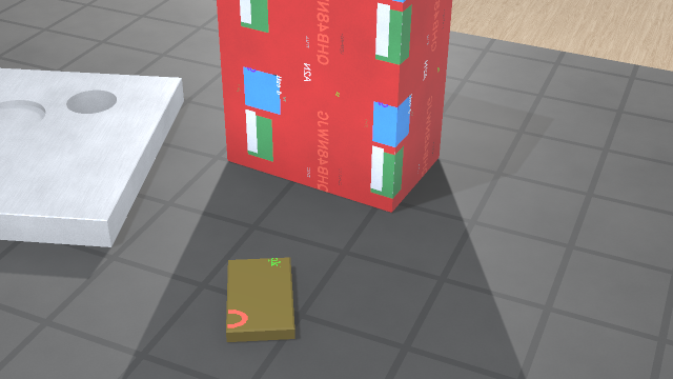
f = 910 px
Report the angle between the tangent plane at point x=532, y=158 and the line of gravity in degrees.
90

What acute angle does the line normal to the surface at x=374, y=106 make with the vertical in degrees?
90

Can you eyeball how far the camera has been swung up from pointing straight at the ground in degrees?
56

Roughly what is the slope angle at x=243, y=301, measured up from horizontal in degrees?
0

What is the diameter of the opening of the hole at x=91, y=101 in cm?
3

